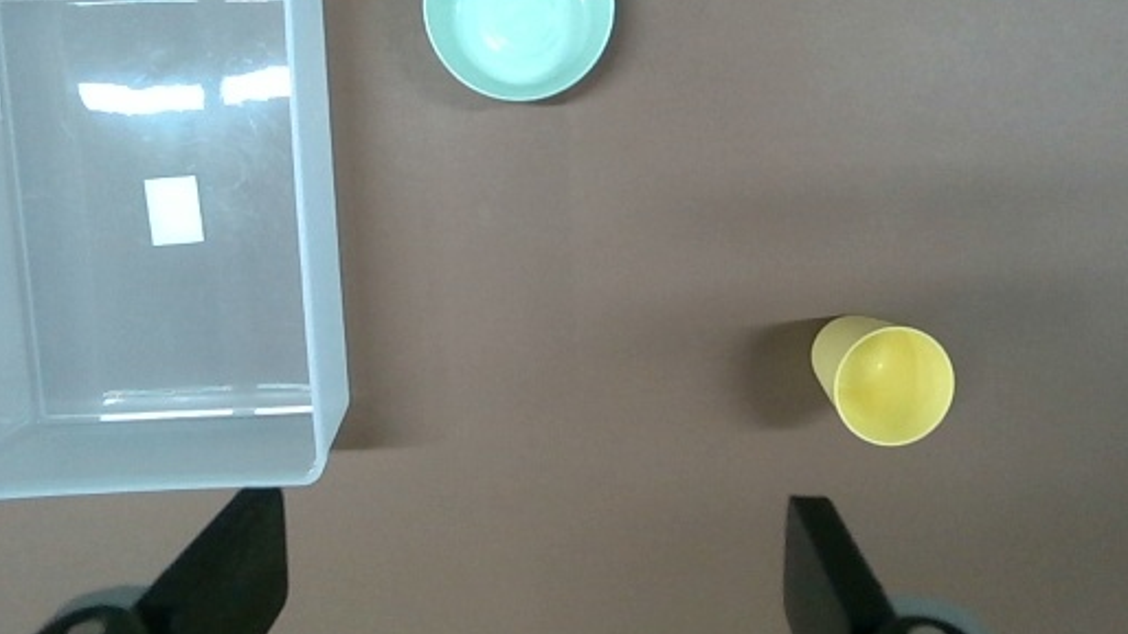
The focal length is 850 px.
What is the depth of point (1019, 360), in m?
0.616
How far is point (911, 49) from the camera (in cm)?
59.0
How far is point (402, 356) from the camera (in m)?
0.599
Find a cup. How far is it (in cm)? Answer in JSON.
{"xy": [883, 371], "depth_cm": 59.6}
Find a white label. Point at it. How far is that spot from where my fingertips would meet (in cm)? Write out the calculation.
Where the fingertips would meet: pixel (537, 543), depth ≈ 16.4 cm
White label: pixel (172, 196), depth ≈ 58.0 cm
Forward = object depth − fingertip depth = 58.0 − 16.4 = 41.6 cm
Right of the fingertips ≈ -27.7 cm
Down from the fingertips ≈ -8.0 cm
Total distance = √(forward² + right² + down²) = √(41.6² + (-27.7)² + (-8.0)²) = 50.6 cm
